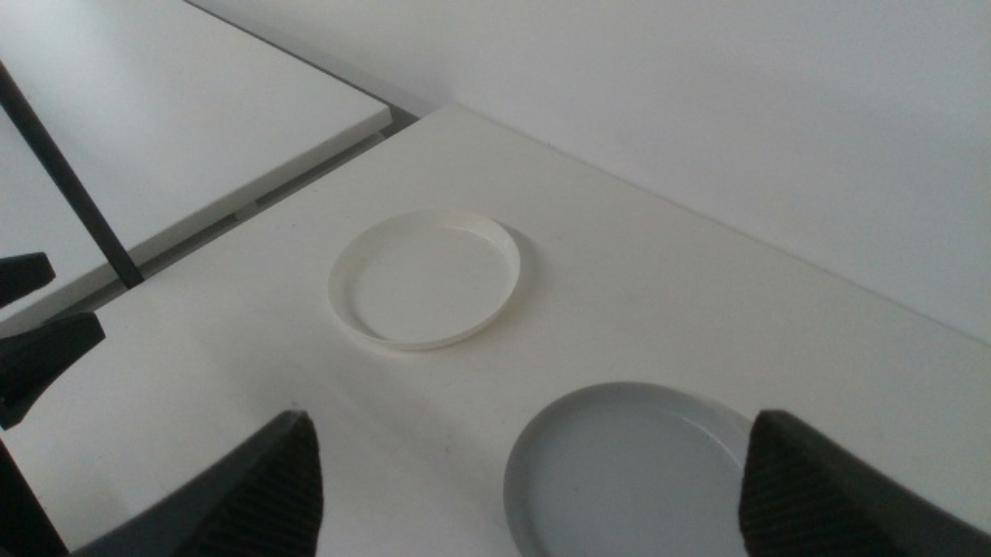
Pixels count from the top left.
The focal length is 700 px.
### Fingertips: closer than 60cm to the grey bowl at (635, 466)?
yes

